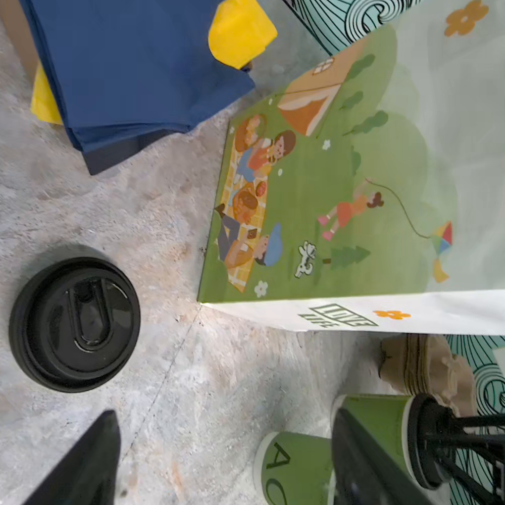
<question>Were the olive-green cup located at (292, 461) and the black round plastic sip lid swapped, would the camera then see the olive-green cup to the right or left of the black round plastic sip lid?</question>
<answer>left</answer>
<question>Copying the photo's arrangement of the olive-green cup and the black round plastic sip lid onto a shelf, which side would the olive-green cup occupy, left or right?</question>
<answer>right</answer>
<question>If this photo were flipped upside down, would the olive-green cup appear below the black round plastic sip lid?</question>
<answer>no</answer>
